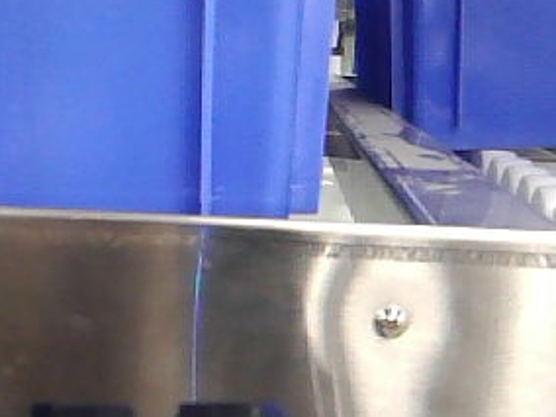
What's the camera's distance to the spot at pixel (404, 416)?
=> The range from the camera to the spot at pixel (404, 416) is 284 millimeters.
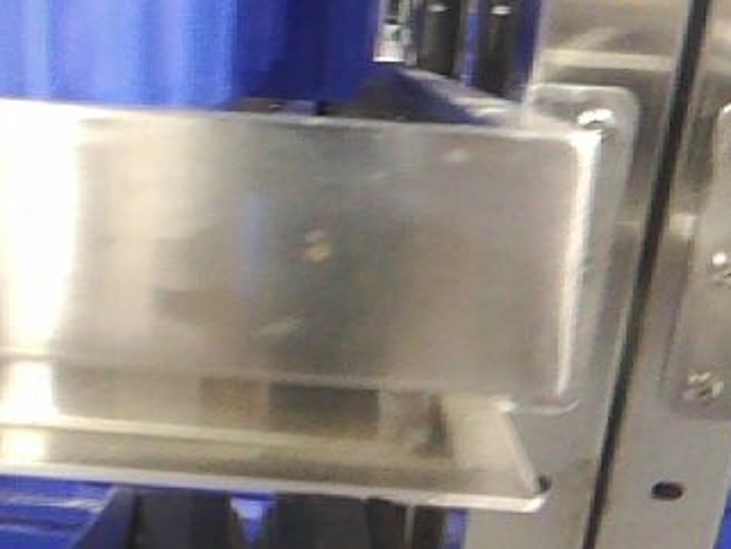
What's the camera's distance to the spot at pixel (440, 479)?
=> The range from the camera to the spot at pixel (440, 479) is 305 millimeters.
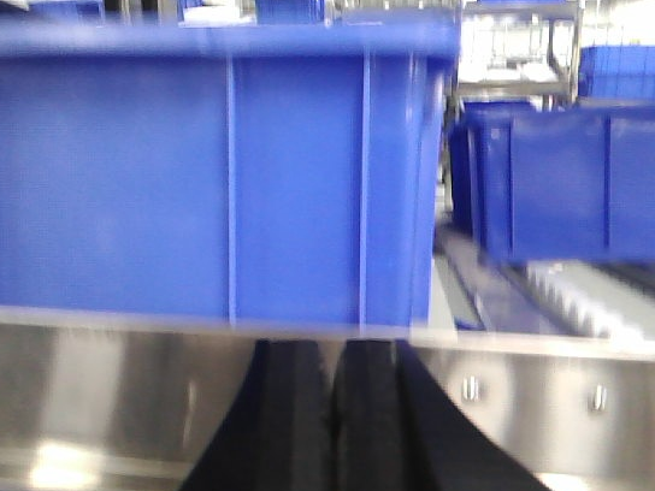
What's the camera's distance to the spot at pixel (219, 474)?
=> The range from the camera to the spot at pixel (219, 474) is 79 millimeters.
